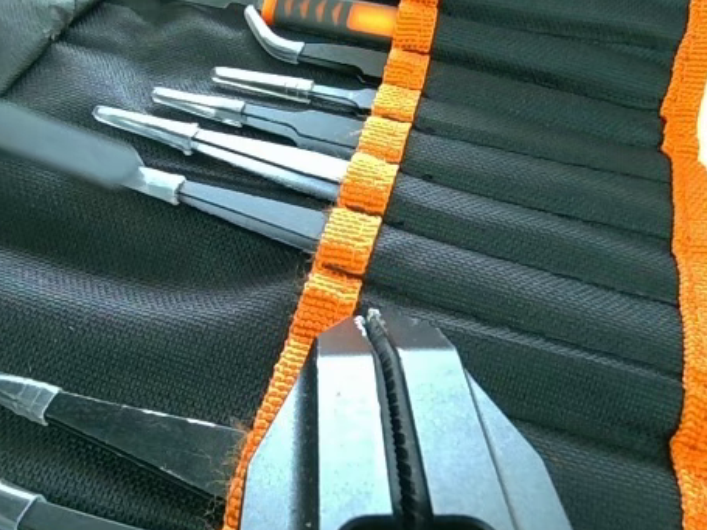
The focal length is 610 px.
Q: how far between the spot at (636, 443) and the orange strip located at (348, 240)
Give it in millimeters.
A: around 61 millimetres
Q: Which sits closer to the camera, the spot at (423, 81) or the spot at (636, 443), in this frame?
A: the spot at (636, 443)
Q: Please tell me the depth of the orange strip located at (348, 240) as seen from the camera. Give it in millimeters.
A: around 117 millimetres
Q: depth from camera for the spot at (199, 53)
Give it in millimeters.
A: around 154 millimetres
